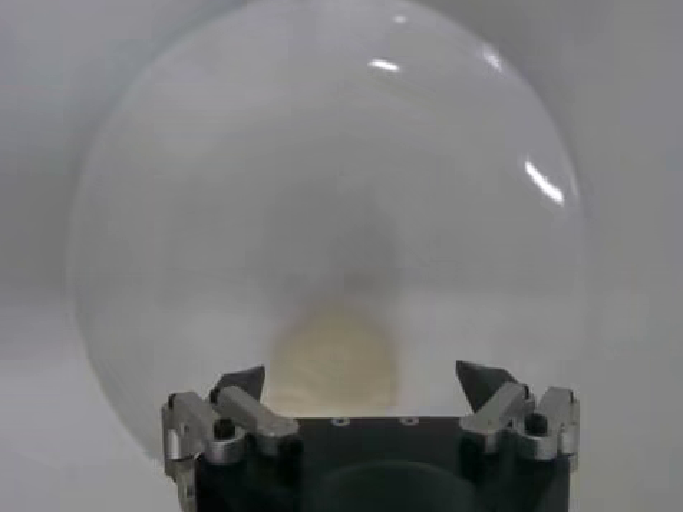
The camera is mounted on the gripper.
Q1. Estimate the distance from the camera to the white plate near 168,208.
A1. 0.269 m

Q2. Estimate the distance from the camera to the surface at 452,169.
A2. 0.309 m

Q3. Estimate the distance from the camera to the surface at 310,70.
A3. 0.278 m

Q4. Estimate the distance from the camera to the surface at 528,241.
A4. 0.318 m

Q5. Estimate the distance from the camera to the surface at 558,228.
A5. 0.316 m

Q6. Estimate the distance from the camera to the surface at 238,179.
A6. 0.280 m

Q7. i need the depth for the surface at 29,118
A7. 0.261 m

